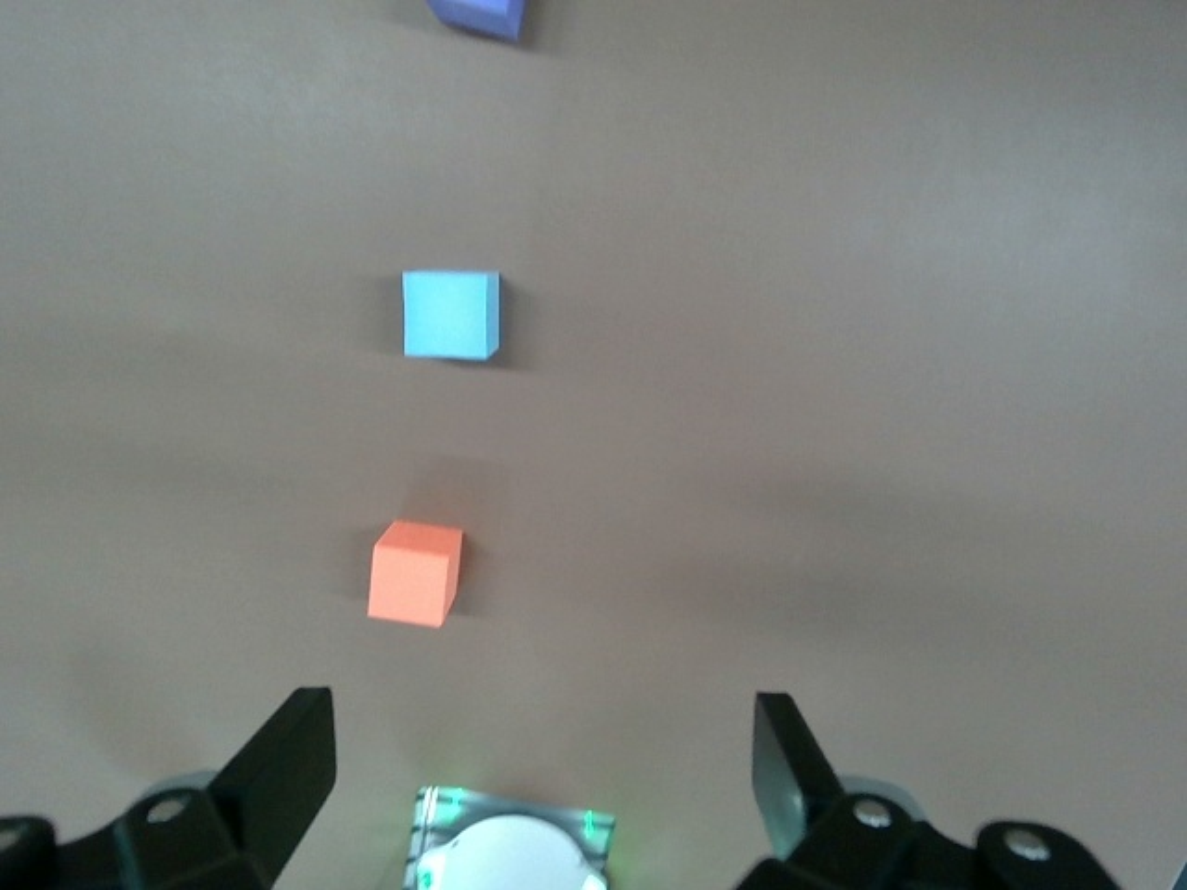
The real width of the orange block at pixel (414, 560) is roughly 2.7 inches.
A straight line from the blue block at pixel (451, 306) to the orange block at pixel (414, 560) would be 8.1 inches long.
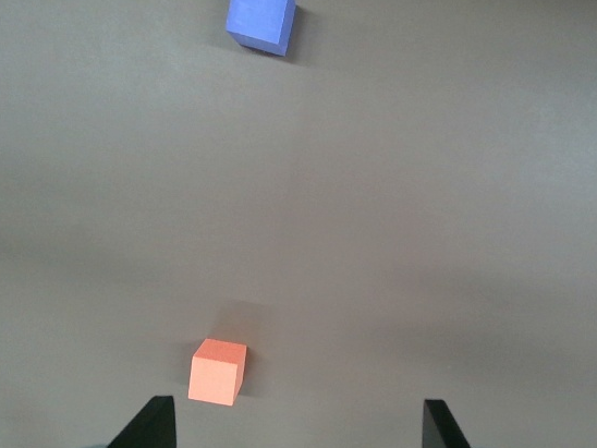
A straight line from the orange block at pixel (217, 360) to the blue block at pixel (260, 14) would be 16.5 inches long.
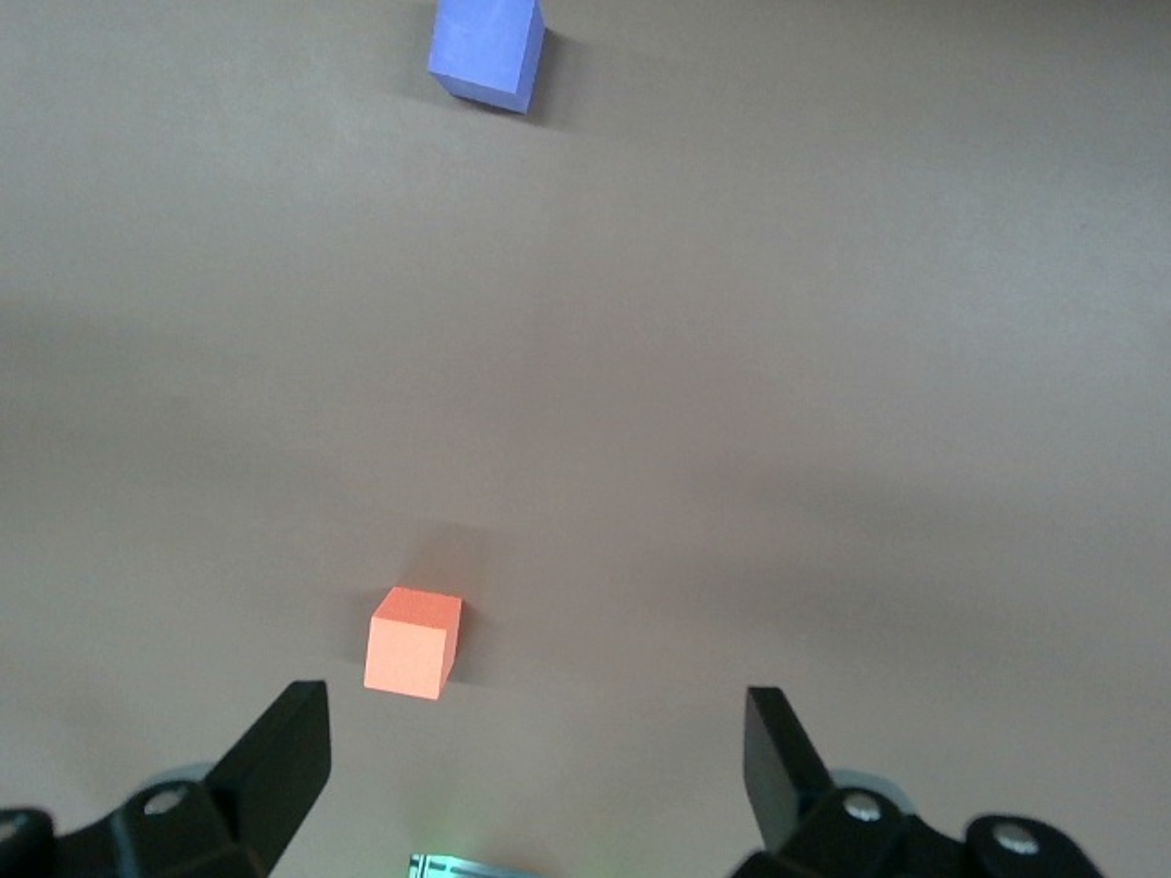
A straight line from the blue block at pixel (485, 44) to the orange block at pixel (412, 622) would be 16.5 inches long.
